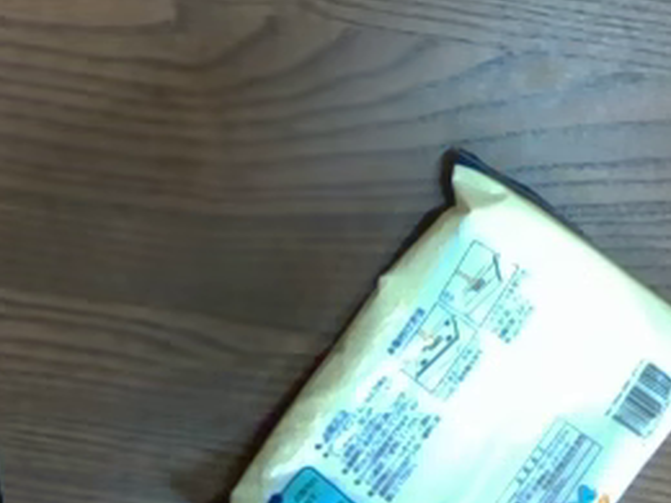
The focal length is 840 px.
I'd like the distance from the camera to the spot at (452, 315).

around 32.5 cm

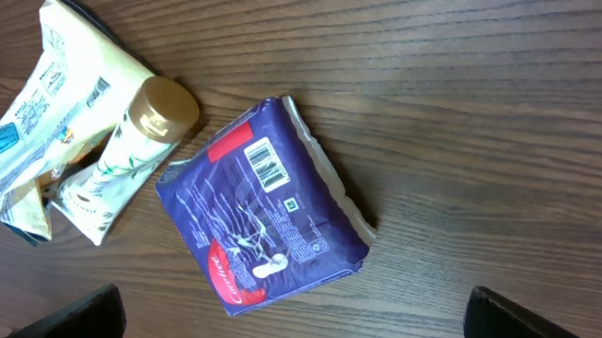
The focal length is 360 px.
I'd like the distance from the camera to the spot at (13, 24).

around 34.7 cm

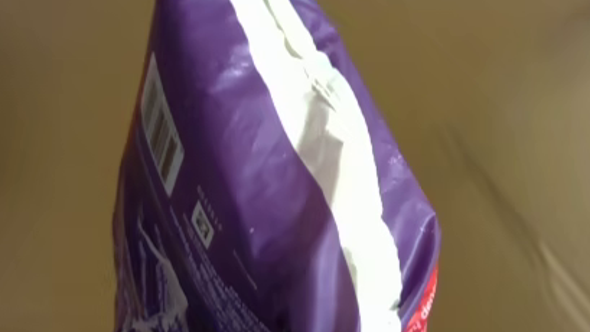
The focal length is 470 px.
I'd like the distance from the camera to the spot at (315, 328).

around 6.8 cm

